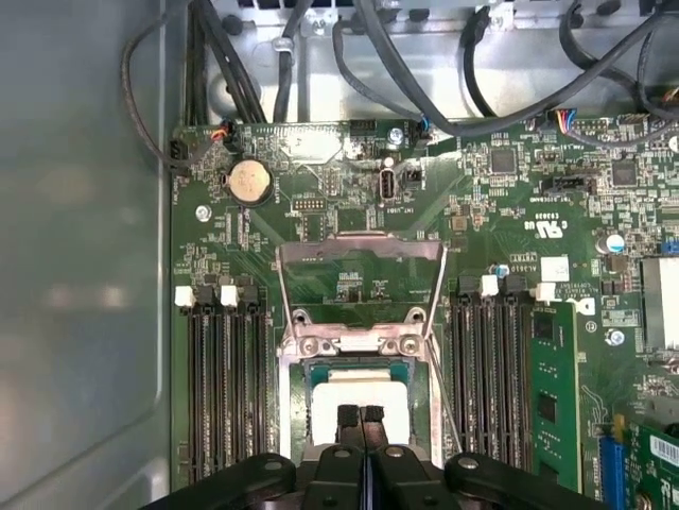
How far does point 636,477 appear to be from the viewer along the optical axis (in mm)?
174

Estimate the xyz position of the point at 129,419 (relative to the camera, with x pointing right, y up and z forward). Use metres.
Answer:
(-0.083, -0.064, 0.168)

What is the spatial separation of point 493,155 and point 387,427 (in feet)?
0.447

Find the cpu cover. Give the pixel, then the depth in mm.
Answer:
(360, 248), 198 mm

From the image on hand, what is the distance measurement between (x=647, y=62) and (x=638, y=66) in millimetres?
19

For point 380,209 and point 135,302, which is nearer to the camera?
point 135,302

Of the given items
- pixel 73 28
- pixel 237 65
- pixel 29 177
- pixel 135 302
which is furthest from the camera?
pixel 237 65

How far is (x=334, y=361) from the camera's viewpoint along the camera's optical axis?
0.638 feet

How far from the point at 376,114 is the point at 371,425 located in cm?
15.3

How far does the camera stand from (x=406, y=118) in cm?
20.6

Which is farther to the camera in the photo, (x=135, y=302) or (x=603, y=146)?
(x=603, y=146)

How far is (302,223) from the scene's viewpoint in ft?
0.668

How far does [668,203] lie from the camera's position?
199mm

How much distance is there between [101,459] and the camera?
0.486 ft

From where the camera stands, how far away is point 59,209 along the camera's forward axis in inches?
5.07

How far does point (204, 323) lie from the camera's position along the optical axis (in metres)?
0.199

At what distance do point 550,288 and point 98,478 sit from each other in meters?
0.189

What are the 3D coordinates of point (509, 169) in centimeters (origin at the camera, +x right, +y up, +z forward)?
(8.3, 4.4, 20.2)
